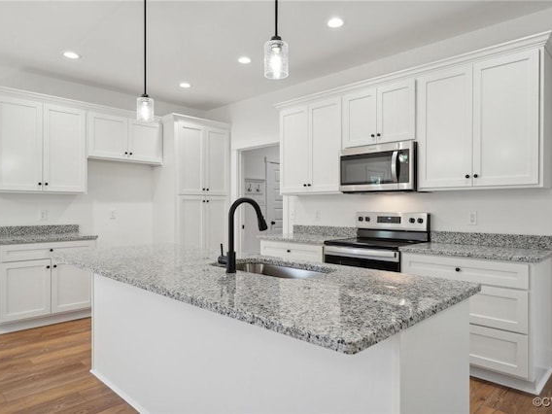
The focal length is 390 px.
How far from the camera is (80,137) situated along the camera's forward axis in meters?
4.29

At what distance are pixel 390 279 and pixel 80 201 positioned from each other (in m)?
4.08

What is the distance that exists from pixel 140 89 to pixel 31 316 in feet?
9.15

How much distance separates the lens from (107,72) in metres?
4.19

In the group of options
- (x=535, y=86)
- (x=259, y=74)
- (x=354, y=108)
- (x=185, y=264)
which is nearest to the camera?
(x=185, y=264)

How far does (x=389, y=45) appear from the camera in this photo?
3476 millimetres

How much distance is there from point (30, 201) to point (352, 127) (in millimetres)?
3464

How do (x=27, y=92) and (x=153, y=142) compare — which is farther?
(x=153, y=142)

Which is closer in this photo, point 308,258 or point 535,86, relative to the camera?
point 535,86

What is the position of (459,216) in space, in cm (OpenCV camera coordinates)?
(154, 8, 321)

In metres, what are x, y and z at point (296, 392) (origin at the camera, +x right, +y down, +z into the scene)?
(0.07, 0.62, 1.29)

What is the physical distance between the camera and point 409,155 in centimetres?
319

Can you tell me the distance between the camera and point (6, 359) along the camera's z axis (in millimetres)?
3089

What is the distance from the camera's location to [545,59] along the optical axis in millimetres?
2604

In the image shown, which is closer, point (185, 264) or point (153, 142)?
point (185, 264)

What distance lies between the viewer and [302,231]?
4.50 m

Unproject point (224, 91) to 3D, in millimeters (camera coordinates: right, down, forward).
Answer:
(-655, -1455, 4899)

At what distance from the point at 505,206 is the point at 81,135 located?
4.21 m

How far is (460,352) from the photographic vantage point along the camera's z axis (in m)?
1.35

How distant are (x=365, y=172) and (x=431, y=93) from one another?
33.1 inches

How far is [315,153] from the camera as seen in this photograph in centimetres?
395

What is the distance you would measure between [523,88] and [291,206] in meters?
2.65

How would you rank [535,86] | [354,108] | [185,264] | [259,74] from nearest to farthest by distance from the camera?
[185,264], [535,86], [354,108], [259,74]
